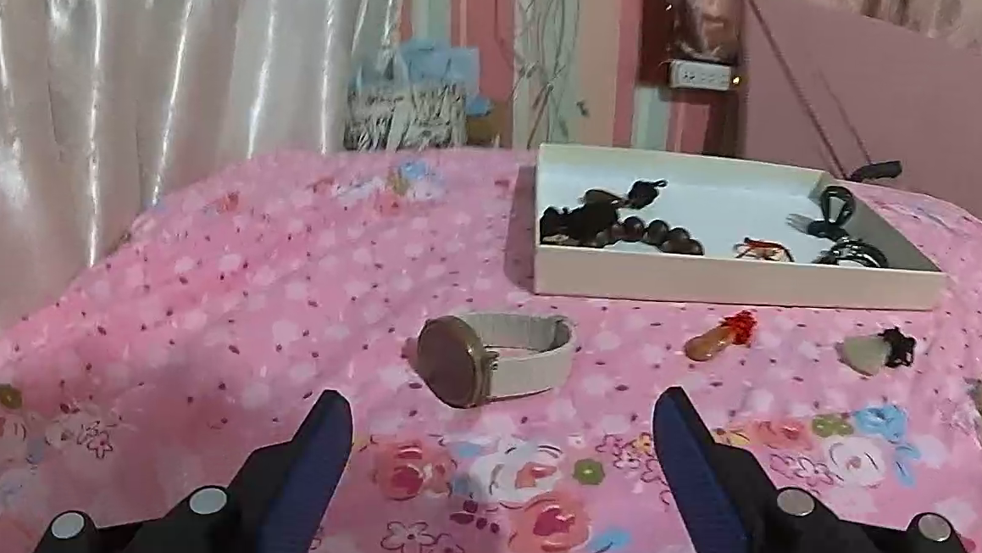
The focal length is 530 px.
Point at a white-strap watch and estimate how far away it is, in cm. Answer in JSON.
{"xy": [491, 358], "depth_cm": 22.8}
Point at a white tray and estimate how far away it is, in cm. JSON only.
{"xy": [737, 286], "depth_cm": 31.3}
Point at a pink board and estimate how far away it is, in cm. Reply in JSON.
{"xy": [923, 107], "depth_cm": 98.2}
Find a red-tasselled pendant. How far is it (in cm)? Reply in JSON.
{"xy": [720, 337], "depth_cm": 27.9}
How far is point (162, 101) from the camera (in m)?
0.442
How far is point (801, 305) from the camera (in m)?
0.315
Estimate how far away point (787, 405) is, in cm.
23.0
